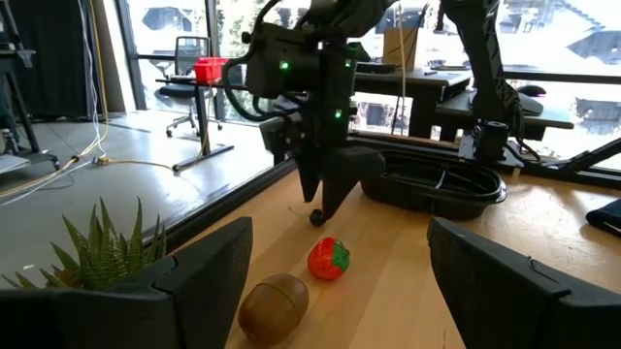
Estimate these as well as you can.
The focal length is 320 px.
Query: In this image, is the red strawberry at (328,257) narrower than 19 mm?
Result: No
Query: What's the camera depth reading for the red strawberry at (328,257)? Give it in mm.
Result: 331 mm
